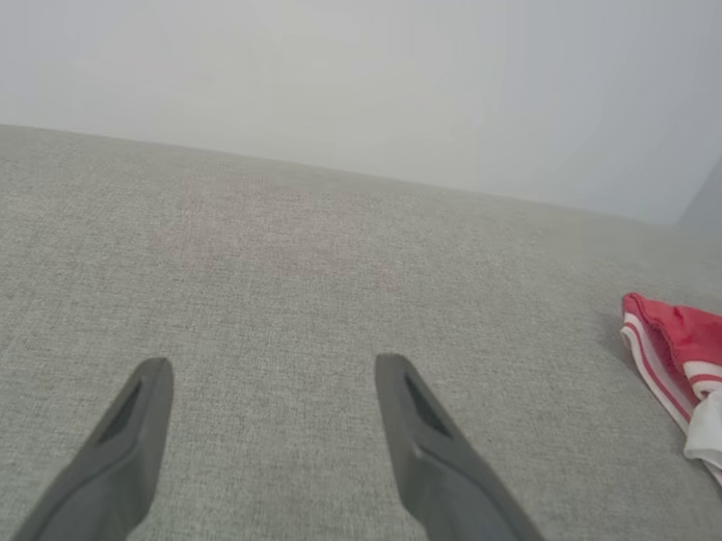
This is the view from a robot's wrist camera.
Prompt: camera to the spot at (423,403) distance pls
Options: 13.5 cm | 9.0 cm | 6.1 cm | 20.1 cm
Response: 9.0 cm

Prompt: Quick one: the spot at (34,469) or the spot at (720,524), which is farther out from the camera?
Options: the spot at (720,524) | the spot at (34,469)
Response: the spot at (720,524)

Prompt: Which sits further from the lens, the spot at (710,254) or the spot at (343,273)?
Options: the spot at (710,254) | the spot at (343,273)
Response: the spot at (710,254)

Prompt: how far the spot at (343,273) from the spot at (684,316)
Options: 16.8 cm | 8.9 cm | 31.6 cm | 4.7 cm
Response: 16.8 cm

Prompt: Depth reading at the spot at (533,499)?
Options: 19.6 cm | 38.5 cm
Response: 19.6 cm

Prompt: What distance is the spot at (684,316) from the camera at?
Options: 93.1 cm | 173.0 cm | 50.1 cm | 27.0 cm
Response: 27.0 cm

